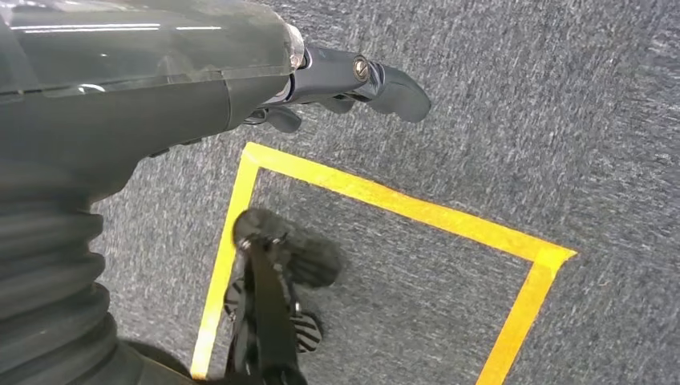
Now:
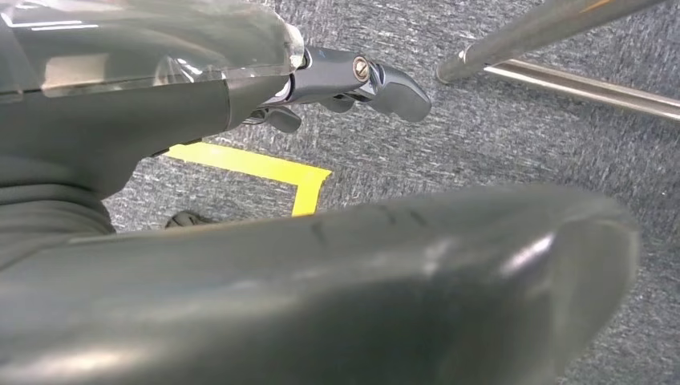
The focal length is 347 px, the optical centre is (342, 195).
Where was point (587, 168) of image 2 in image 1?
out of view
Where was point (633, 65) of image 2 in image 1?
out of view
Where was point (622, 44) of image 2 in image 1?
out of view
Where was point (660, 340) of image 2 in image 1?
out of view
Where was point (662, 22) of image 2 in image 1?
out of view
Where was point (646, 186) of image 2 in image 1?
out of view
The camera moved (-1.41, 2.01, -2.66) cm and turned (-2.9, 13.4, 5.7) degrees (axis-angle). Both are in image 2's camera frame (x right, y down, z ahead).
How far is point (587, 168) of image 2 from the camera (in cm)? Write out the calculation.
In image 1: out of view, so can't triangulate
Depth by eye: about 52.9 cm
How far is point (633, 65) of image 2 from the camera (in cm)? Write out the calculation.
In image 1: out of view, so can't triangulate
Depth by eye: about 48.8 cm
